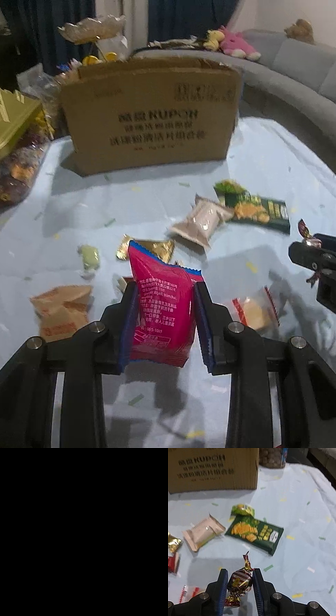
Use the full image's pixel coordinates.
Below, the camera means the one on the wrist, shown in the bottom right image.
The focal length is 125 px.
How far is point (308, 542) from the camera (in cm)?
19.3
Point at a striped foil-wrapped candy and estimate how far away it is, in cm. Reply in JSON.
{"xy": [240, 581], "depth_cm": 10.9}
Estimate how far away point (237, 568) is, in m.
0.178
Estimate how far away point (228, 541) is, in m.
0.203
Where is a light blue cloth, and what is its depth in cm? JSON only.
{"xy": [309, 521], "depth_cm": 21.7}
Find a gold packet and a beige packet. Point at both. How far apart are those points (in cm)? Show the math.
Gold packet: pixel (170, 540), depth ≈ 19.9 cm
Beige packet: pixel (202, 534), depth ≈ 18.6 cm
Difference in the image plane ≈ 6.6 cm
Depth difference = 19.9 − 18.6 = 1.3 cm
Total distance = √(difference in the image plane² + depth difference²) = √(6.6² + 1.3²) = 6.7 cm
